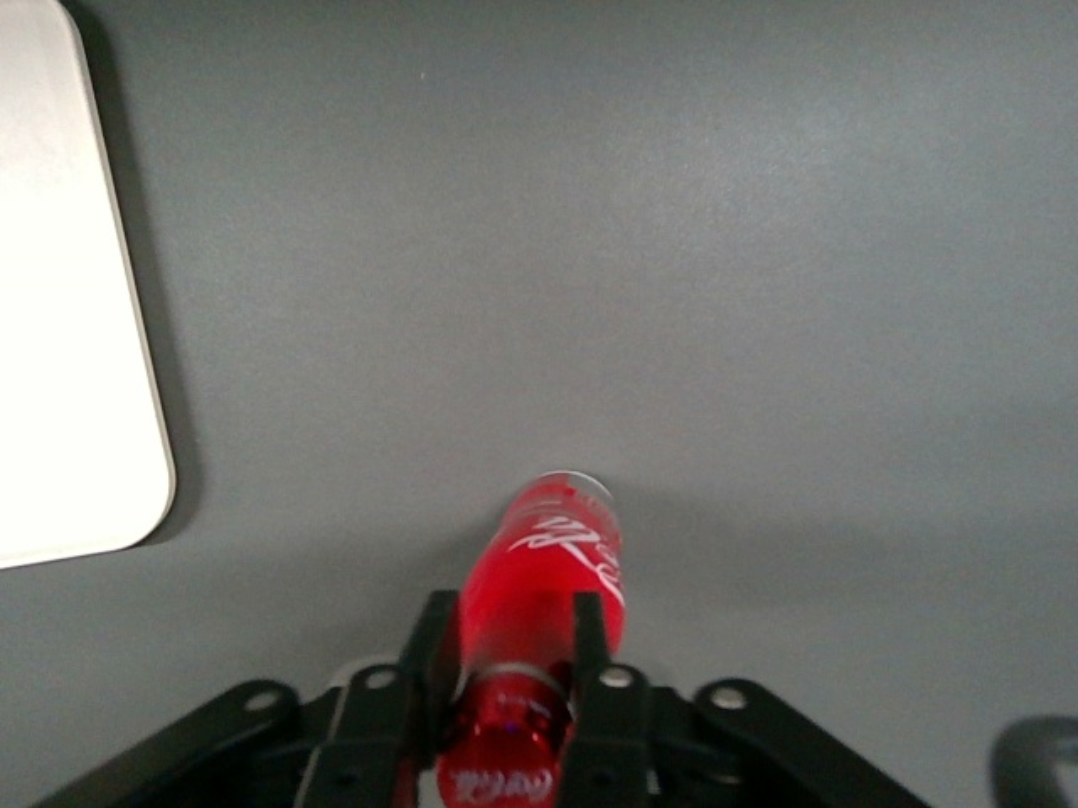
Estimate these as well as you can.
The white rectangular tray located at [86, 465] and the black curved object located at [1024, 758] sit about 48.0 centimetres from each other.
